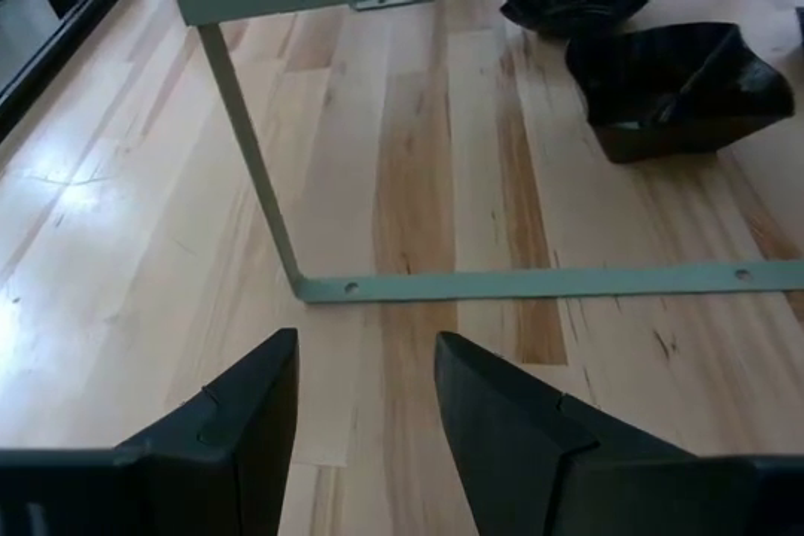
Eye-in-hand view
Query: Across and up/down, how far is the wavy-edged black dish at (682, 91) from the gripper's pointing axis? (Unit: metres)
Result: right: 0.187 m and up: 0.060 m
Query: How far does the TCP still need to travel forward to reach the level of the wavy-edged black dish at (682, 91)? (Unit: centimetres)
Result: 19.1 cm
